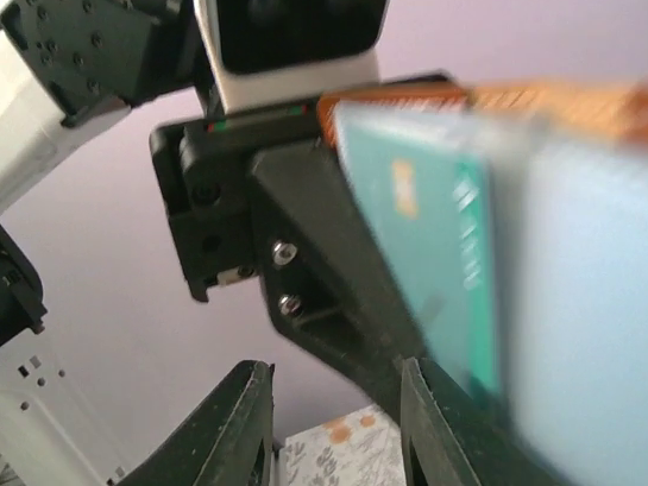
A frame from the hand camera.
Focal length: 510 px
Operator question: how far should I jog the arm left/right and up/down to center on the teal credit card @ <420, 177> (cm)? Right 1.4 centimeters; up 3.5 centimeters
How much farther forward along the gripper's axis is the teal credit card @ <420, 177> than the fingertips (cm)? Around 1.8 centimeters
